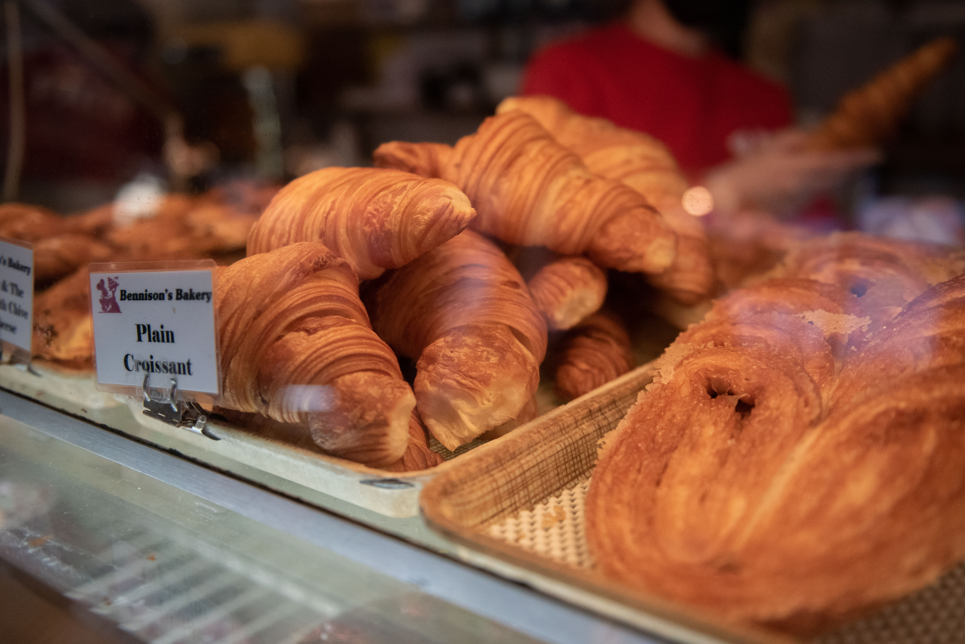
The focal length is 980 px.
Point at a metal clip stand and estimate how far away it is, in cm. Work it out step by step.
Location: (177, 411)
Edge pixels: (141, 387), (220, 439)
Apparent span = sqrt((220 - 141)^2 + (439 - 387)^2) = 95 px
Actual span ≈ 4.5 cm
Depth = focal length * actual span / apparent span = 980 * 4.5 / 95 = 46.4 cm
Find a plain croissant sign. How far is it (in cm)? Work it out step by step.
Location: (154, 326)
Edge pixels: (121, 263), (191, 392)
Apparent span = sqrt((191 - 121)^2 + (392 - 263)^2) = 147 px
Actual span ≈ 6.8 cm
Depth = focal length * actual span / apparent span = 980 * 6.8 / 147 = 45.3 cm
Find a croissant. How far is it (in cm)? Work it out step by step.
Location: (551, 197)
Edge pixels: (386, 145), (673, 257)
Apparent span = sqrt((673 - 386)^2 + (257 - 145)^2) = 308 px
Actual span ≈ 17.7 cm
Depth = focal length * actual span / apparent span = 980 * 17.7 / 308 = 56.3 cm
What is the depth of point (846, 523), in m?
0.36
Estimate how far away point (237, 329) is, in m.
0.44
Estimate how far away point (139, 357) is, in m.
0.46
